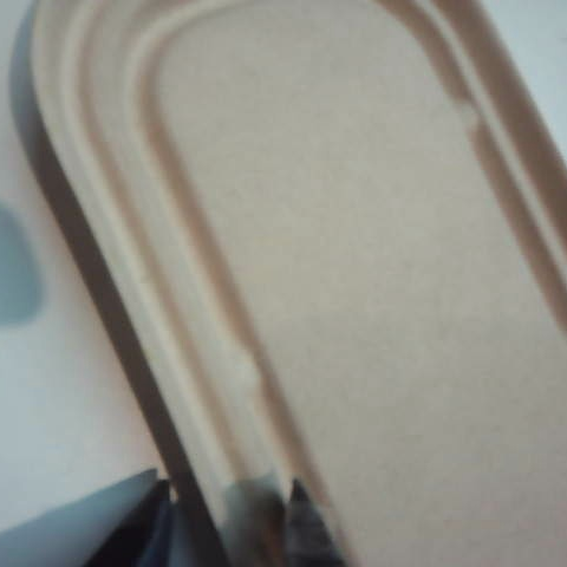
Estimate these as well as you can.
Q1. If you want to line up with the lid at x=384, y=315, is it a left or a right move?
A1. right

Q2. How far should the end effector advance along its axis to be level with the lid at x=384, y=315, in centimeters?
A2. ~4.2 cm

